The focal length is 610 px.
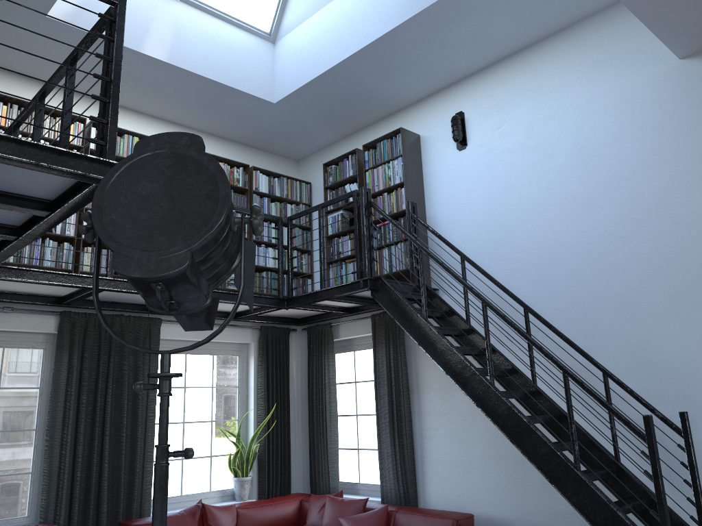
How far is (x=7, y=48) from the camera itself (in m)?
5.18

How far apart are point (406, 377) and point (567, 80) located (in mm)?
3031

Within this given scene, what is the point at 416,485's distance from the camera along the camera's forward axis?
555 cm

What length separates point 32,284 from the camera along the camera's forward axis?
189 inches

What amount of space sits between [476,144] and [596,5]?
1515 millimetres

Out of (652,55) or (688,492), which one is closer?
(688,492)

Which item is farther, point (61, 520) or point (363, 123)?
point (363, 123)

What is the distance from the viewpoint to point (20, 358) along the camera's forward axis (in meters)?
5.18

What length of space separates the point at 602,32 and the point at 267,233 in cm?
388

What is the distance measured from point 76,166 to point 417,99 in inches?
172

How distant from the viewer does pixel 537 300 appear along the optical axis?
4983 millimetres

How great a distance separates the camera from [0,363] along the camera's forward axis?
16.6 feet

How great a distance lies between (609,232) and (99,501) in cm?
470

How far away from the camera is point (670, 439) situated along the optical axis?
4102 mm

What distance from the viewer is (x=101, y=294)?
17.3 feet

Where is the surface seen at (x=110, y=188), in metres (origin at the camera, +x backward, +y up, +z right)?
(-1.35, 0.11, -0.54)

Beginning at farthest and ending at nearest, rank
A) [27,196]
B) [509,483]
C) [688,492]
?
[509,483] > [688,492] > [27,196]

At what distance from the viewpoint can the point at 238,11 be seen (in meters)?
6.07

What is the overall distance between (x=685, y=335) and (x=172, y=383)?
15.0 ft

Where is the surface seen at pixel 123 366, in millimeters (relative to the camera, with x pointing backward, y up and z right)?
(-5505, -1156, -2066)

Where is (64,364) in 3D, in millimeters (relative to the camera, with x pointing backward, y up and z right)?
(-5194, -1073, -2453)

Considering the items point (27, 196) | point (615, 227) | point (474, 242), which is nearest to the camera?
point (27, 196)

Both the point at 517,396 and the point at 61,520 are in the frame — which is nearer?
the point at 517,396
